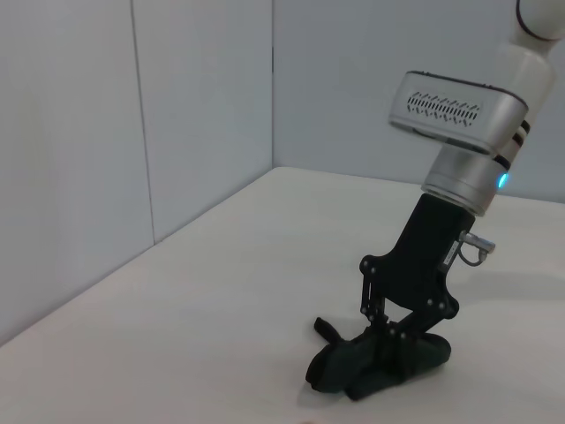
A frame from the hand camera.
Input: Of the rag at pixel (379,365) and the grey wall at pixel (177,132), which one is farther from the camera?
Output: The grey wall.
